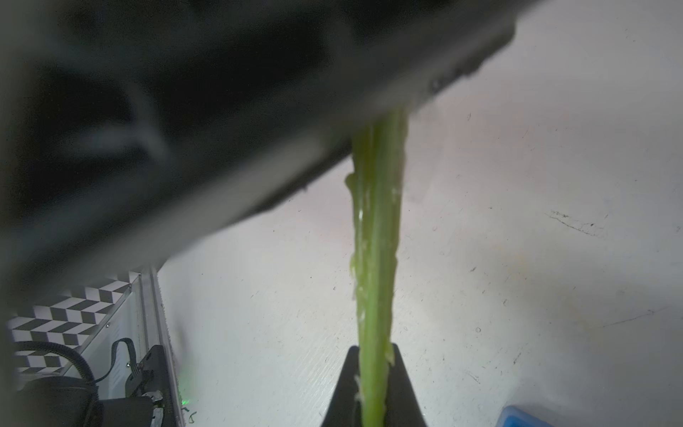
What's the distance from my viewpoint to point (367,395)? I need it in m.

~0.065 m

What's the distance from my viewpoint to point (493,146)? I need it in m.

~0.247 m

What's the distance from my viewpoint to point (566,184)? I need it in m.

~0.202 m

What's the distance from my viewpoint to point (571,57)? I need it in m.

~0.253 m

What's the distance from my viewpoint to point (239,328)? I need it in m.

~0.307 m

